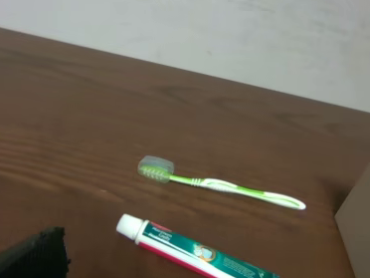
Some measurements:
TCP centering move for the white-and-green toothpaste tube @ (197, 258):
0.014 m to the left, 0.140 m down
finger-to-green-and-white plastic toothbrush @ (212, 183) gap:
0.263 m
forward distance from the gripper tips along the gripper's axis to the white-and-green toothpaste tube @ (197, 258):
0.119 m
